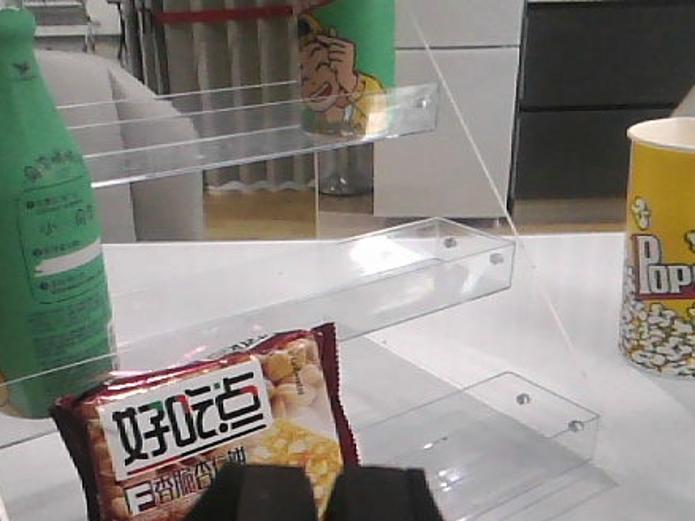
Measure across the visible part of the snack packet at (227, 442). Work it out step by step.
Real size ≈ 13.2 cm
Endpoints: (83, 485), (341, 409)
Size in the image = √((341 − 83)² + (485 − 409)²) = 269 px
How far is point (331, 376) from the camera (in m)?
0.401
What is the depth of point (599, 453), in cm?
51.0
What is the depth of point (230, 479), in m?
0.107
